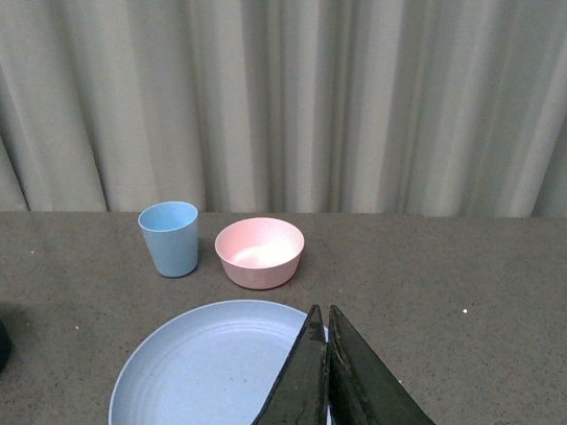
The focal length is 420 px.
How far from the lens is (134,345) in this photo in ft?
1.520

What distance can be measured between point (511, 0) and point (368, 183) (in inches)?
12.66

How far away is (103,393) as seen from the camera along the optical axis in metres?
0.407

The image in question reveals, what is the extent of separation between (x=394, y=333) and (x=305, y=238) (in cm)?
23.3

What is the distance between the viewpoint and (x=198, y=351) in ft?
1.447

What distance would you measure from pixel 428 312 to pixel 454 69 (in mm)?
360

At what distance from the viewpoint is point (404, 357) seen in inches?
17.50

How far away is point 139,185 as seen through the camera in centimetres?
70.5

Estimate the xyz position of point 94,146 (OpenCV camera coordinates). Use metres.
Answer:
(-0.314, -0.109, 0.688)

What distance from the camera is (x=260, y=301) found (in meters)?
0.479

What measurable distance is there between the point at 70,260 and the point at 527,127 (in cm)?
72.8

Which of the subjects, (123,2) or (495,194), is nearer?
(123,2)

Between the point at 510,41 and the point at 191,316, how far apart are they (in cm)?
58.3

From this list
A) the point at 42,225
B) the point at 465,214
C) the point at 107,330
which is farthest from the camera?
the point at 465,214

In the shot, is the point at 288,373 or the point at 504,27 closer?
the point at 288,373

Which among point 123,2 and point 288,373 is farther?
point 123,2

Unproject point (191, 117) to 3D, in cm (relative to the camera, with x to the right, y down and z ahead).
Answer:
(-14.6, -15.1, 66.2)

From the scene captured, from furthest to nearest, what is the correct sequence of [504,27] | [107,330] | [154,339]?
[504,27] → [107,330] → [154,339]

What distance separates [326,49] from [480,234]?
0.378 metres

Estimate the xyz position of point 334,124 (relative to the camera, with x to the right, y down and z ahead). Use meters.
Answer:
(0.083, -0.142, 0.679)

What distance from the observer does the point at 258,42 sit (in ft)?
2.002

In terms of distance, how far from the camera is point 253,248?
24.36 inches

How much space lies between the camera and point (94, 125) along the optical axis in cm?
66.8
